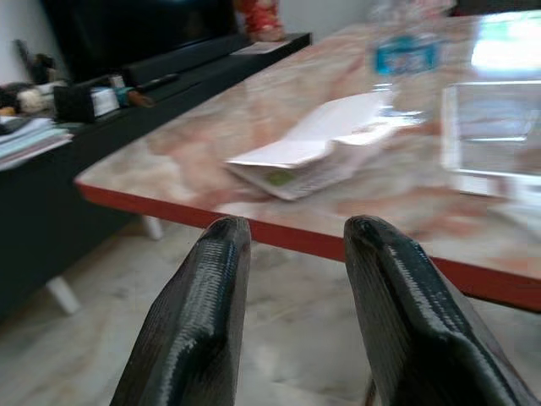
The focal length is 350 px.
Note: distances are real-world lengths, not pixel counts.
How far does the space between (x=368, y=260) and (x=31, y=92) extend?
1.261 m

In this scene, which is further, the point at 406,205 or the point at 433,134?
the point at 433,134

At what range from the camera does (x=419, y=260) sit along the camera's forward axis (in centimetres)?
6.9

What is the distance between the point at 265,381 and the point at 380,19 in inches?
32.37

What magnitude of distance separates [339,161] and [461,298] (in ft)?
0.562

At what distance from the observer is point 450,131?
0.277 m

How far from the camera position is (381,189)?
0.729 ft

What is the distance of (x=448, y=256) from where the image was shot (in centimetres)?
17.0

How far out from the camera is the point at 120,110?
101.2cm

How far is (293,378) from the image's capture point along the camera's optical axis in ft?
2.737

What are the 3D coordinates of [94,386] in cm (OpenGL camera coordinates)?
(-45.8, -46.8, -86.3)

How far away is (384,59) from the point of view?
0.907ft

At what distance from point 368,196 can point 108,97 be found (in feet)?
3.219

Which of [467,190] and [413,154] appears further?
[413,154]

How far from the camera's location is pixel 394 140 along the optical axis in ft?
0.905

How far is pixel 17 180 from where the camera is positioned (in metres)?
0.796

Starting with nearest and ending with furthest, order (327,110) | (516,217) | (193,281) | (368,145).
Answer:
(193,281) < (516,217) < (368,145) < (327,110)

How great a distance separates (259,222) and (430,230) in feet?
0.325

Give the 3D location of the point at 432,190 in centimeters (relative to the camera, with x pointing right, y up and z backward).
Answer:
(9.8, 0.7, -21.4)

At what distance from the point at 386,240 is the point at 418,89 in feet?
0.829

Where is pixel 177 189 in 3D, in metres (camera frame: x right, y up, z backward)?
(-0.075, 0.009, -0.261)

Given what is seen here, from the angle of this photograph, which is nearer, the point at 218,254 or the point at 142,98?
the point at 218,254

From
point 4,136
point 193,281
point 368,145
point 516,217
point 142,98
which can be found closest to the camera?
point 193,281
